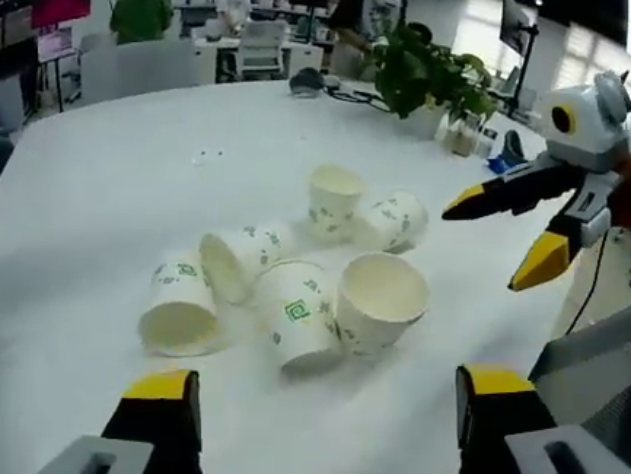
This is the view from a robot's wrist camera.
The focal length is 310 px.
Q: Identify whichever of the round white table at pixel (85, 215) and the leafy potted plant at pixel (427, 70) lies farther from the camera.
A: the leafy potted plant
Q: Quick check: how far is the leafy potted plant at pixel (427, 70) from the round white table at pixel (85, 215)?
A: 806 millimeters
Q: Please tell me the depth of pixel (261, 34) as seen from the camera.
A: 2493 millimeters
Q: Depth estimate for pixel (542, 273), please.
A: 153 millimeters
Q: Checking: how far is pixel (268, 366) from my camera right now?
A: 260 millimeters
Q: How far away does pixel (429, 239) sit from the point where this was shot?
A: 443 millimeters
Q: Which is farther from the spot the photo was taken from, pixel (452, 41) or pixel (258, 441)?
A: pixel (452, 41)
